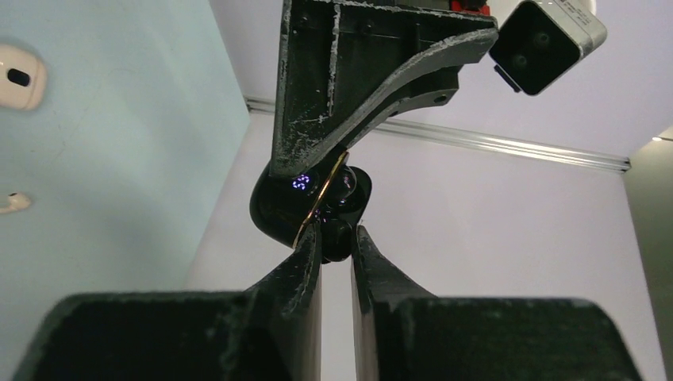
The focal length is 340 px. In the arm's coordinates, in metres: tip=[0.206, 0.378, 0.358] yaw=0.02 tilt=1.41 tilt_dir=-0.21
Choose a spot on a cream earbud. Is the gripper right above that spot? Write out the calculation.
Cream earbud: at (17, 198)
Where the gripper would land: (282, 222)
Error right in the picture ≈ 0.036 m (measured in the arm's xy plane; from this camera angle, the point appears left of the landing spot)
Error up in the picture ≈ -0.162 m (measured in the arm's xy plane; from this camera angle, the point appears above the landing spot)
Picture right, in the arm's axes = (cos(yaw), sin(yaw)) = (cos(0.02), sin(0.02)) = (1.000, 0.020)
Picture up, in the arm's axes = (-sin(yaw), cos(yaw)) = (-0.020, 1.000)
Move = error right × picture right + error up × picture up = 0.036 × (1.000, 0.020) + (-0.162) × (-0.020, 1.000) = (0.039, -0.161) m
Goal = tip + move = (0.206, 0.378) + (0.039, -0.161) = (0.245, 0.217) m
Length of the move = √(0.039² + (-0.161)²) = 0.166 m
Lined up (within 0.02 m)? 0.166 ≥ 0.02, so no
